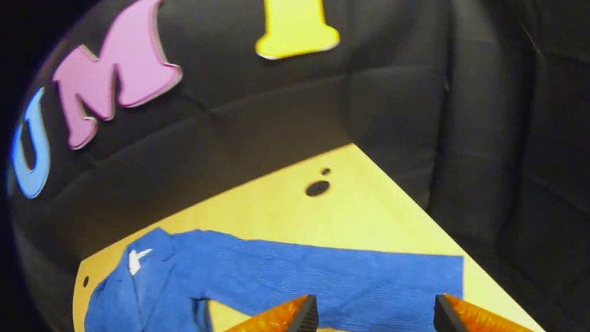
Tell me the distance from the viewpoint to pixel column 537, row 281. (Unit: millimetres) Say it as you would aloud. -> three hundred sixty-three millimetres
Tell me the distance from the viewpoint to pixel column 290, row 66. (Unit: millimetres) Say it as you would aloud. -> five hundred two millimetres
Tell me the distance from the viewpoint to pixel column 367, row 122. (Unit: millimetres) Say it as you would aloud. -> six hundred eighteen millimetres
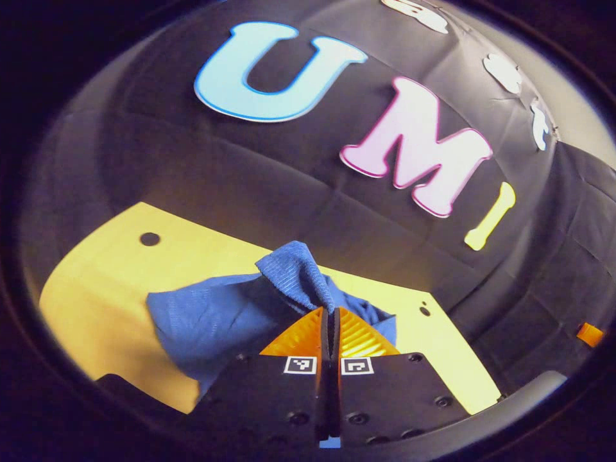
Tell me the distance from the viewpoint to pixel column 264, row 364. (Unit: millimetres) Say it as you would aloud. -> sixty-five millimetres
Tell me the distance from the viewpoint to pixel column 371, row 349. (Unit: millimetres) Say it as you would aloud. -> seventy-eight millimetres
Tell me the distance from the viewpoint to pixel column 307, row 319. (Unit: millimetres) Say it as you would aloud. -> one hundred fourteen millimetres
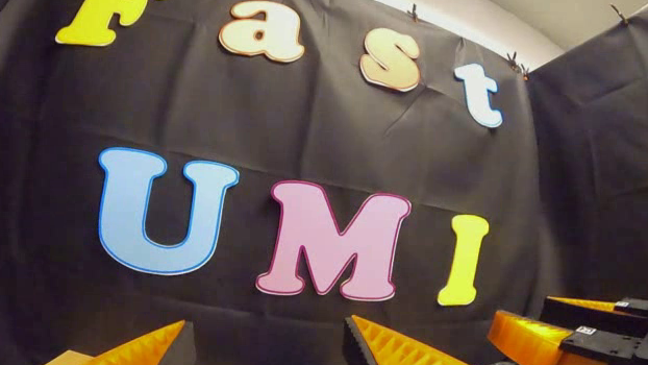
Tell me the distance from the viewpoint to pixel column 369, row 269. (Unit: millimetres) Say it as you would aloud. -> six hundred fifty-seven millimetres
Tell me the distance from the viewpoint to pixel column 98, row 140. (Unit: millimetres) Say it as you would aloud. -> five hundred thirty-two millimetres
Tell me the distance from the viewpoint to pixel column 147, row 100. (Unit: millimetres) Say it as you would aloud. -> five hundred sixty-two millimetres
